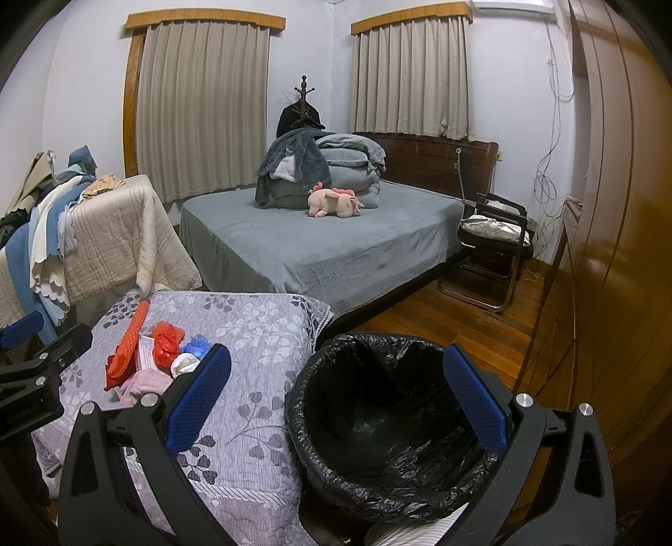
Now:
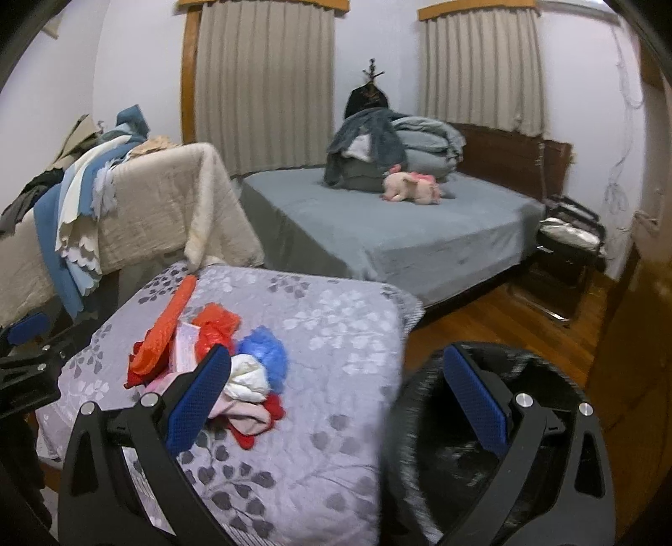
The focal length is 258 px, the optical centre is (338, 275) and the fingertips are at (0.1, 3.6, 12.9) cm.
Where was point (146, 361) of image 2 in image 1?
[119, 367]
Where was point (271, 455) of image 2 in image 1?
[211, 424]
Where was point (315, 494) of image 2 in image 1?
[242, 447]
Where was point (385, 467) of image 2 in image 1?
[289, 426]
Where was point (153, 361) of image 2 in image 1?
[124, 366]
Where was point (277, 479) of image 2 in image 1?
[216, 440]
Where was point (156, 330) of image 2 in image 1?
[124, 344]
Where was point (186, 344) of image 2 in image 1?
[146, 351]
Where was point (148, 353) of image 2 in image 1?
[121, 359]
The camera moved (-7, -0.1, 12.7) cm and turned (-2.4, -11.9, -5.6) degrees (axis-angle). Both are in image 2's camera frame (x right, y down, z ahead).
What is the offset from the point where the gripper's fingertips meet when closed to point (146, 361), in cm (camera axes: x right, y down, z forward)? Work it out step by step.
Same point in image 1: (119, 367)
Lens distortion: too large to triangulate
Estimated depth ~ 22.4 cm
Right of the camera ~ -22.1 cm
Down from the camera ~ 10.0 cm
Offset = (right, down, depth) - fingertips = (-22.1, 10.0, 22.4) - (0.1, 3.6, 12.9) = (-22.2, 6.4, 9.5) cm
Would the fingertips close on that exact spot? no
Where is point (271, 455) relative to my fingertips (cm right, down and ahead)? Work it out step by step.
Same point in image 1: (211, 424)
Lens distortion: noticeable, but triangulation still works here
Corrected for the turn = (211, 424) rotated by (2.4, 11.9, 5.6) degrees = (262, 390)
Parallax in y = 390 - 455 = -65 px
Pixels from centre = 390 - 275 = 115 px
Depth = (focal length * move down - pixels from centre * move ahead) / parallax = (258 * (-0.1) - 115 * 12.7) / (-65) = (-25.8 - 1460.5) / (-65) = -1486.3 / (-65) = 22.9 cm
Right of the camera ~ -7.4 cm
Down from the camera ~ 20.0 cm
Offset = (right, down, depth) - fingertips = (-7.4, 20.0, 22.9) - (0.1, 3.6, 12.9) = (-7.5, 16.4, 10.0) cm
Would the fingertips close on that exact spot? no
